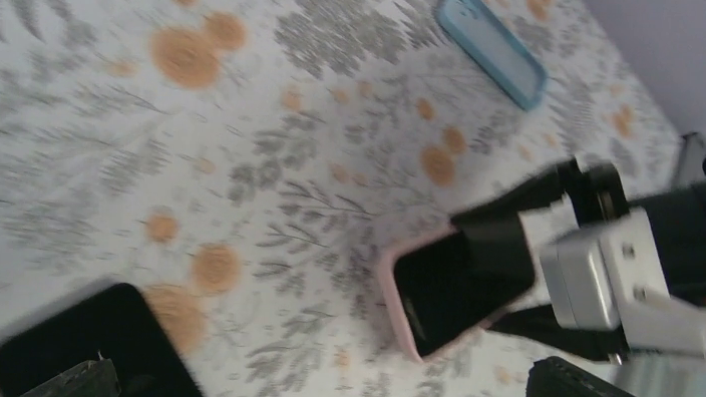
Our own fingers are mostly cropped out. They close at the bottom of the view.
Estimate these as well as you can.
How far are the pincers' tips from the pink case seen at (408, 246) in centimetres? 20.0 cm
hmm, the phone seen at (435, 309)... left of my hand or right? right
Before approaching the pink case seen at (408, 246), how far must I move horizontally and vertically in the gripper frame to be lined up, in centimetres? 5.9 cm right, then 5.9 cm down
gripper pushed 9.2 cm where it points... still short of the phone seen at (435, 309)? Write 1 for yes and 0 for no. 1
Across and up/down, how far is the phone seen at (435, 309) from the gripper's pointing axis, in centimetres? 7.7 cm right, then 9.7 cm down
